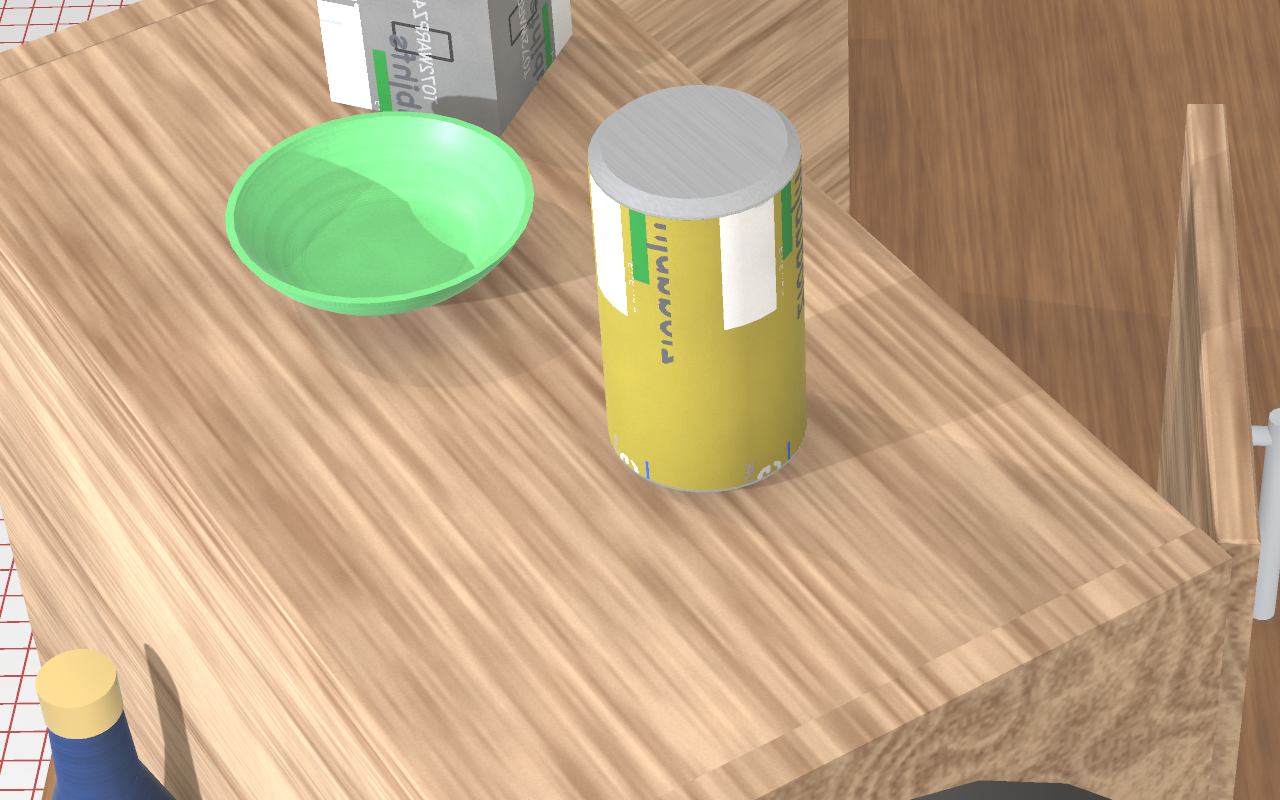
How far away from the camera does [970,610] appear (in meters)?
1.00

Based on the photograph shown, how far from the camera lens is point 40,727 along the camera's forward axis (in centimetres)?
267.8

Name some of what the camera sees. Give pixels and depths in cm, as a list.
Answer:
- bowl (380, 211): 116.1 cm

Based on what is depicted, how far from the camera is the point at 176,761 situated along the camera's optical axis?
1.26 m

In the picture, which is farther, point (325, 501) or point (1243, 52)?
point (1243, 52)

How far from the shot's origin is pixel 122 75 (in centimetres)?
123.9

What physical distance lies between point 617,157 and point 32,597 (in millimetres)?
508

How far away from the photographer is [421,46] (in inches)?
46.55

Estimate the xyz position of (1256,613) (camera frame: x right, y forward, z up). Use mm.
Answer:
(254, 1319, -88)

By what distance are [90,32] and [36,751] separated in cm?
149.1

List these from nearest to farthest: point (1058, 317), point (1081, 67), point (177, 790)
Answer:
point (177, 790) → point (1058, 317) → point (1081, 67)

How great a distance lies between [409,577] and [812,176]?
640 millimetres

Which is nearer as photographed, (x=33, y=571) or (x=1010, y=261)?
(x=33, y=571)

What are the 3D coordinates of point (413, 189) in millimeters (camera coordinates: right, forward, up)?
(-82, 1166, 77)

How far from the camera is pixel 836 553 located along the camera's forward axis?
1.02 m

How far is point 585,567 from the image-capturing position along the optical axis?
3.361 ft

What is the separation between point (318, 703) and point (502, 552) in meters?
0.08

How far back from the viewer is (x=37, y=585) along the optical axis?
1371 mm
